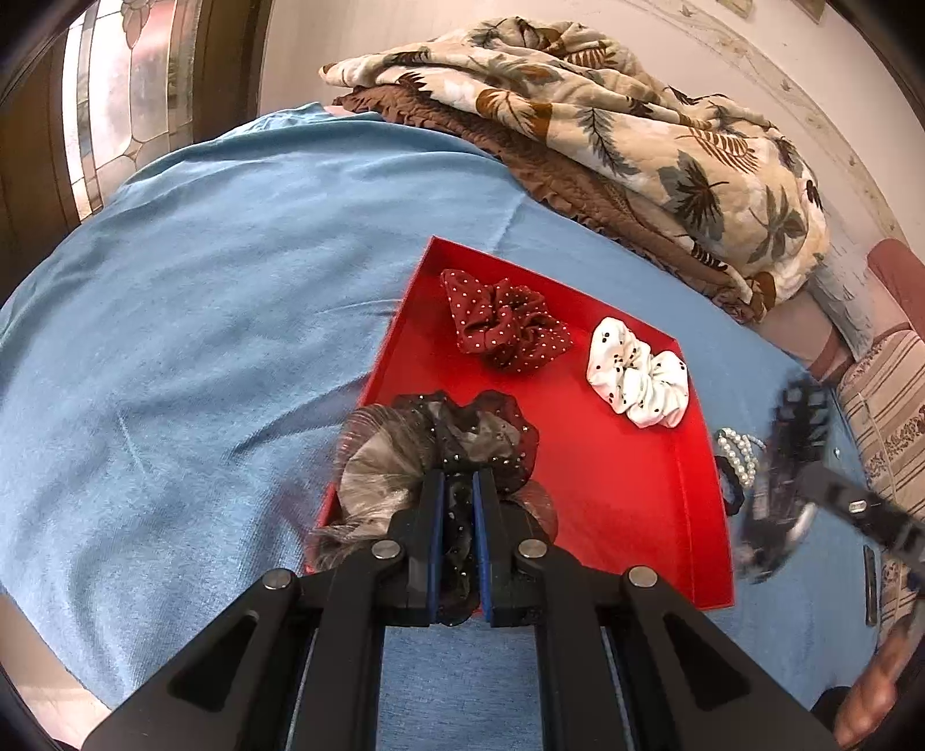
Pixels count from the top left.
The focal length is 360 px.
If this photo were rotated a quarter turn counterclockwise, would the white dotted scrunchie seen at (639, 373) end up below or above the sheer black scrunchie seen at (440, 439)?
Options: above | below
above
In a depth visualization where nearer surfaces are drawn brighter, which would appear darker, the maroon dotted scrunchie seen at (503, 324) or the sheer black scrunchie seen at (440, 439)?
Options: the maroon dotted scrunchie | the sheer black scrunchie
the maroon dotted scrunchie
If the sheer black scrunchie seen at (440, 439) and the white dotted scrunchie seen at (639, 373) are sorted by x with reverse=True, which ends up last, the sheer black scrunchie seen at (440, 439) or the white dotted scrunchie seen at (639, 373)?
Options: the sheer black scrunchie | the white dotted scrunchie
the sheer black scrunchie
